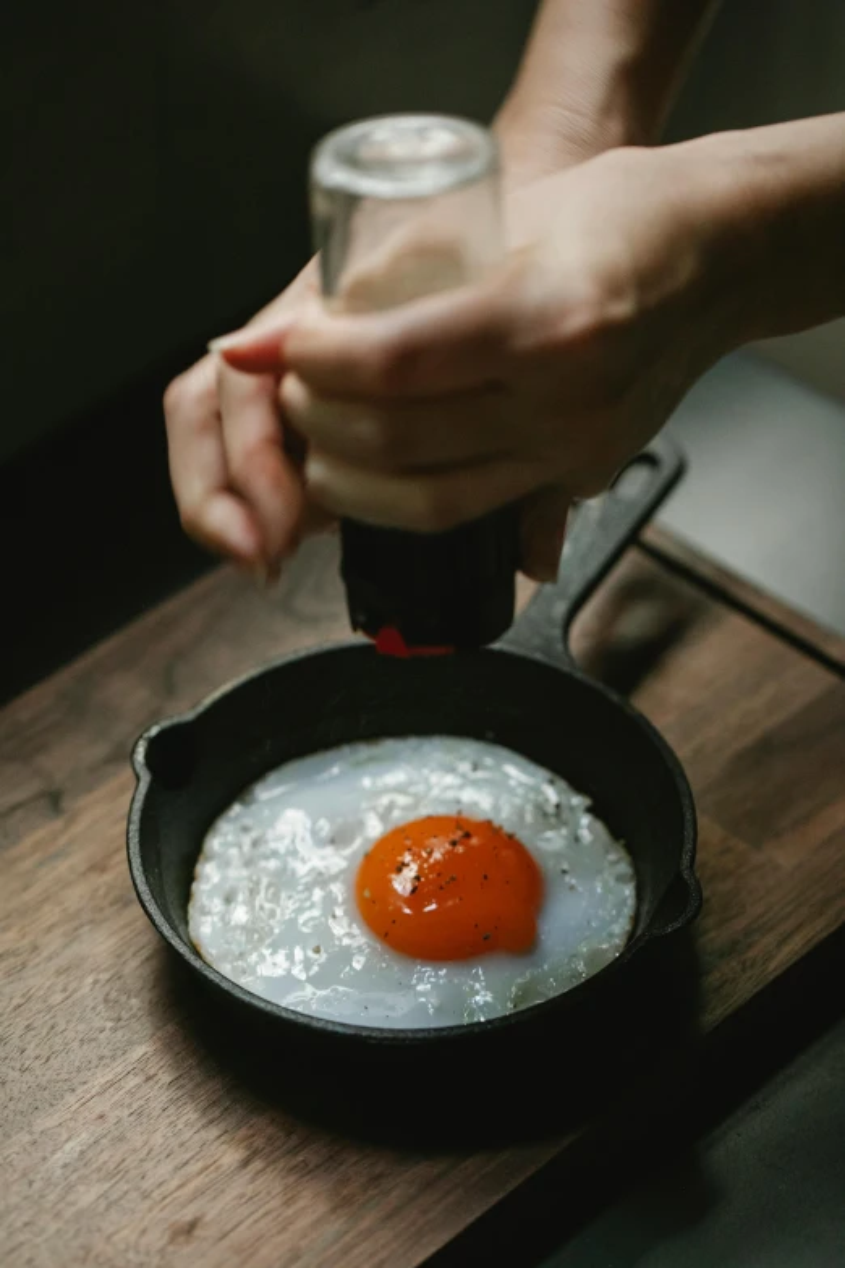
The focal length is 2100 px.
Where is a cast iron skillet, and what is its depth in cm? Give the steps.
Location: (434, 703)
Edges: (133, 863), (624, 703)
Span in pixels = sqrt((624 - 133)**2 + (863 - 703)**2) = 516 px
Real span ~ 14.7 cm
Distance from the camera = focal length * real span / span in pixels = 2100 * 14.7 / 516 = 59.8 cm
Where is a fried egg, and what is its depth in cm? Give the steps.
Location: (411, 885)
Edges: (191, 888), (635, 881)
Span in pixels = sqrt((635 - 191)**2 + (888 - 881)**2) = 444 px
Real span ~ 12.1 cm
Distance from the camera = focal length * real span / span in pixels = 2100 * 12.1 / 444 = 57.2 cm
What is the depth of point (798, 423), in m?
0.793
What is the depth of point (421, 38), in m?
0.772
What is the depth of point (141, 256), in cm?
73.7
